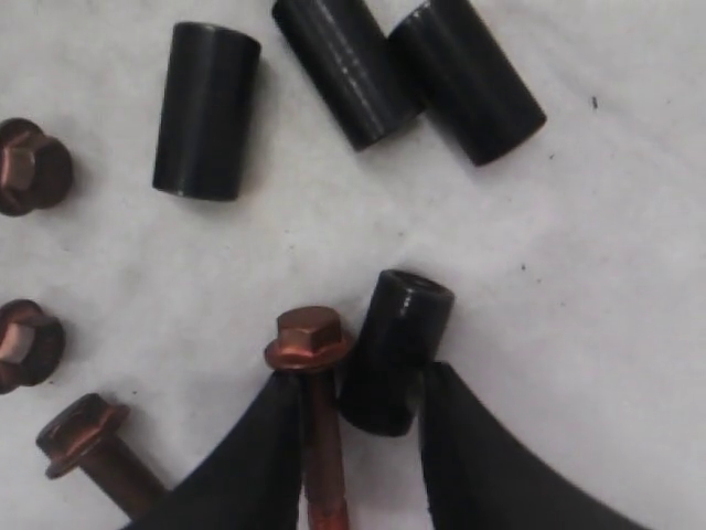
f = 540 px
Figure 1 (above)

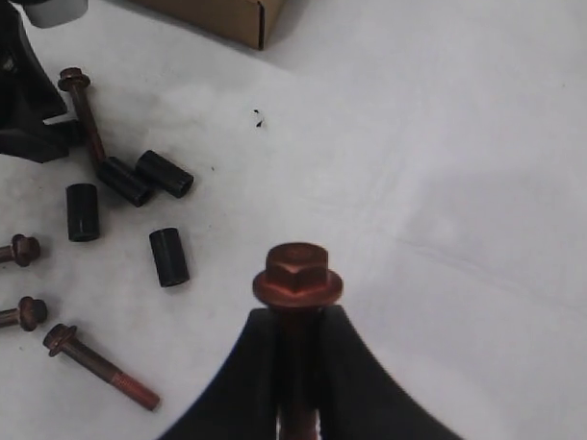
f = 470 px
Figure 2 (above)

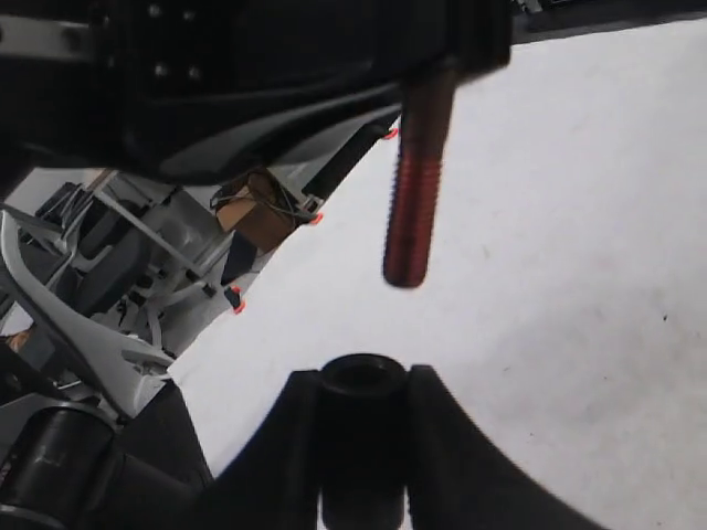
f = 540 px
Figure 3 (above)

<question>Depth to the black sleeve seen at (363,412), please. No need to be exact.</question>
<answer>0.10 m</answer>
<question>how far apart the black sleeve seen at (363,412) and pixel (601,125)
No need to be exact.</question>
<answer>0.48 m</answer>
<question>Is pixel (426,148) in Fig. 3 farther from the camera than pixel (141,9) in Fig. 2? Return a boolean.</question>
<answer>False</answer>
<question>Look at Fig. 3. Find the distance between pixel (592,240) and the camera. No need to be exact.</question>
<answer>0.40 m</answer>
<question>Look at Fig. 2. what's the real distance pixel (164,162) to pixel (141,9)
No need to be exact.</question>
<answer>0.11 m</answer>
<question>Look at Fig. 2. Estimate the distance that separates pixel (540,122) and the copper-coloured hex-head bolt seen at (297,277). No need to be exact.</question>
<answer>0.31 m</answer>
